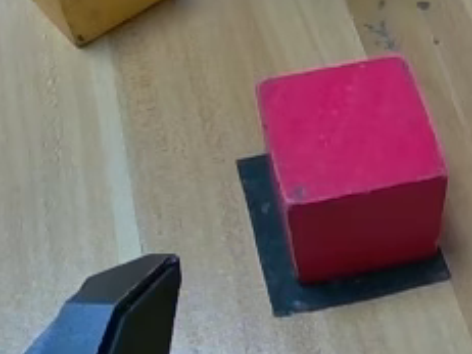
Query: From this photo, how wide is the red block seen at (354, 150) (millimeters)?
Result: ~40 millimeters
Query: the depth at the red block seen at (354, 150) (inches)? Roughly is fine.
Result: ~8 inches
